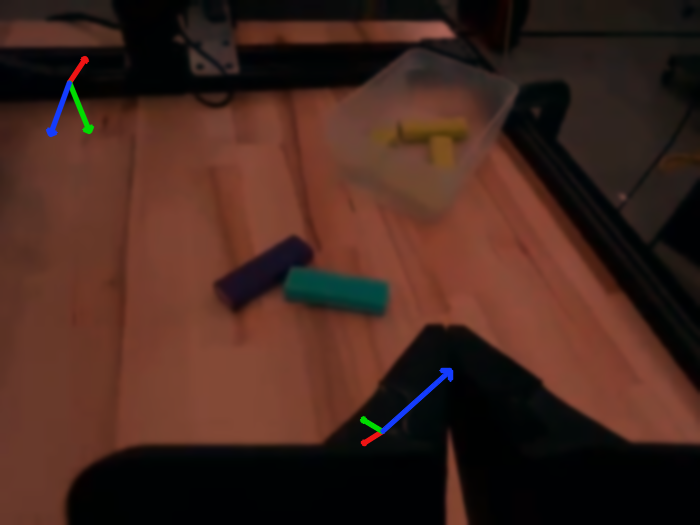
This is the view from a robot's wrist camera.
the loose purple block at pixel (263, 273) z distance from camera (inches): 14.0
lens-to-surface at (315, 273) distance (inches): 14.0
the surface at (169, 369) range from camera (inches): 12.5
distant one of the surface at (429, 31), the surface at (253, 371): surface at (429, 31)
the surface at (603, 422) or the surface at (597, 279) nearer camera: surface at (603, 422)
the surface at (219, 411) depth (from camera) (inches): 11.8
